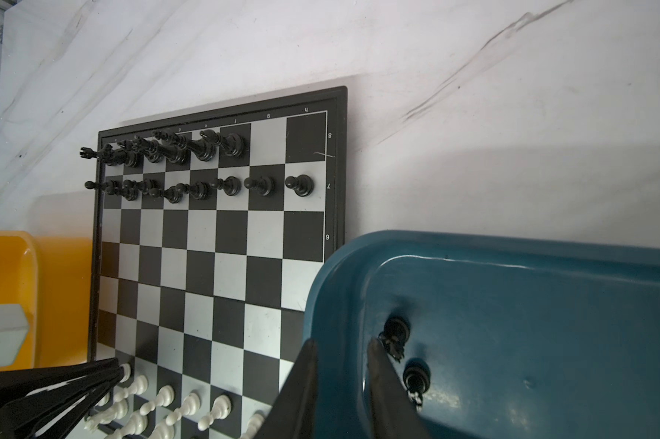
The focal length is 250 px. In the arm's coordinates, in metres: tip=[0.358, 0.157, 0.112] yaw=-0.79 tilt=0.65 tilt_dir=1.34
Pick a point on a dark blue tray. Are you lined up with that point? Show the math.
Dark blue tray: pixel (532, 308)
Spot straight below the gripper: (385, 293)
Gap right in the image ≈ 0.088 m
Gap up in the image ≈ -0.002 m
Image right, in the arm's axes = (cos(yaw), sin(yaw)) = (cos(-0.79), sin(-0.79)) = (0.704, -0.710)
Image up, in the arm's axes = (-sin(yaw), cos(yaw)) = (0.710, 0.704)
Move = gap right × image right + gap up × image up = 0.088 × (0.704, -0.710) + (-0.002) × (0.710, 0.704) = (0.061, -0.064) m
New position = tip + move = (0.358, 0.157) + (0.061, -0.064) = (0.419, 0.093) m
Distance to move = √(0.061² + (-0.064)²) = 0.088 m
Lined up (within 0.02 m)? 0.088 ≥ 0.02, so no
